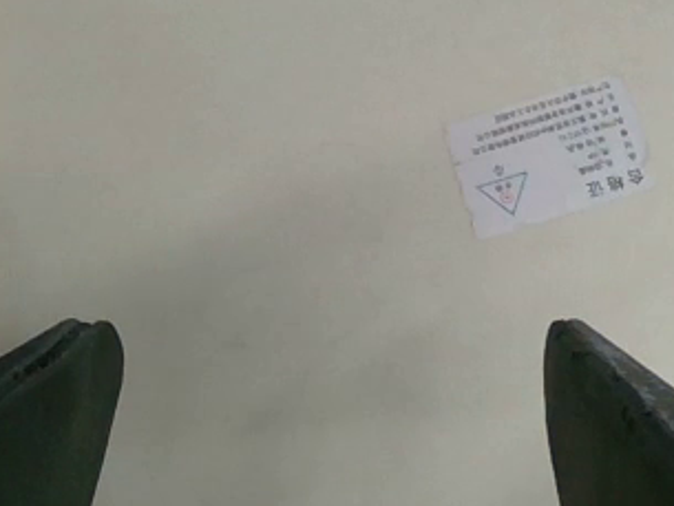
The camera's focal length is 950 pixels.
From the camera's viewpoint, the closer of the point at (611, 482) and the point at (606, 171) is the point at (611, 482).
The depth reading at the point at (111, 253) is 24.8 cm.
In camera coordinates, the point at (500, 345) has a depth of 23.1 cm.
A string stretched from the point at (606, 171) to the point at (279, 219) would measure 8.3 cm.
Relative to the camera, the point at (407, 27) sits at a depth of 24.9 cm.
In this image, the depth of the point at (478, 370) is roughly 23.1 cm.
